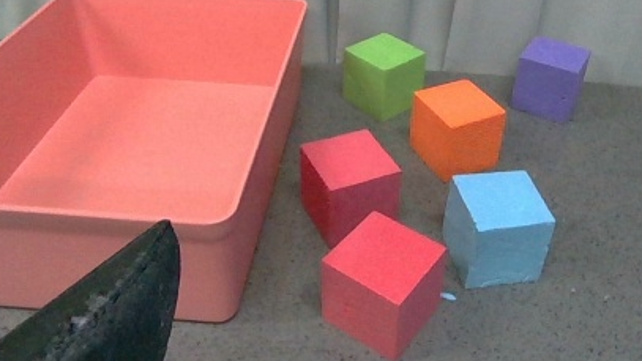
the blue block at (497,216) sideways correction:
7.4 cm to the right
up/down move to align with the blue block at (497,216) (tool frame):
20.0 cm down
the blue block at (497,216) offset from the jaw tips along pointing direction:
27.1 cm
